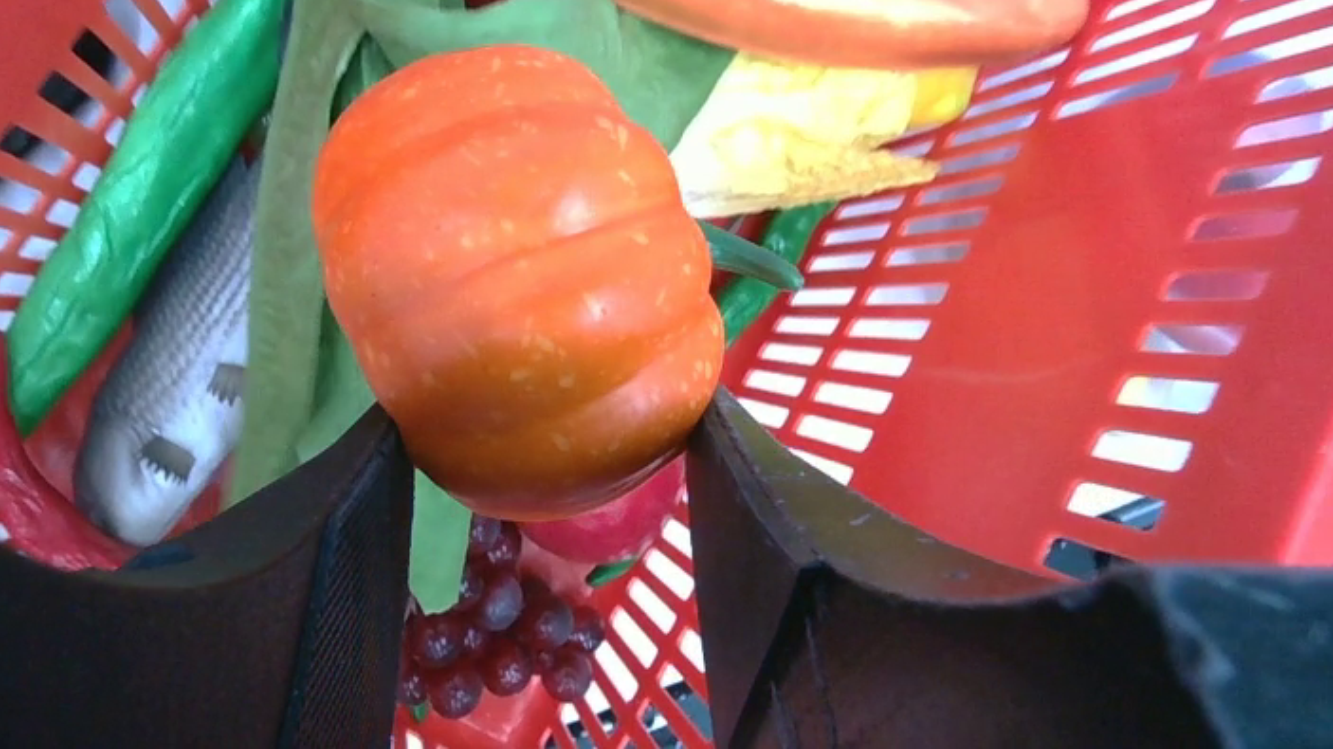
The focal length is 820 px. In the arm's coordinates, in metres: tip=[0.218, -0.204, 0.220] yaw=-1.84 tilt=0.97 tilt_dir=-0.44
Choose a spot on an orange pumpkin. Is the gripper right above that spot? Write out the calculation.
Orange pumpkin: at (509, 266)
Spot straight below the gripper: (559, 400)
Gap right in the picture ≈ -0.017 m
Gap up in the picture ≈ 0.019 m
Picture right, in the arm's axes = (cos(yaw), sin(yaw)) = (cos(-1.84), sin(-1.84)) = (-0.266, -0.964)
Picture up, in the arm's axes = (-sin(yaw), cos(yaw)) = (0.964, -0.266)
Move = gap right × picture right + gap up × picture up = -0.017 × (-0.266, -0.964) + 0.019 × (0.964, -0.266) = (0.023, 0.011) m
Target = tip + move = (0.218, -0.204) + (0.023, 0.011) = (0.241, -0.193) m
Distance to move = √(0.023² + 0.011²) = 0.025 m
Lined up (within 0.02 m)? 0.025 ≥ 0.02, so no
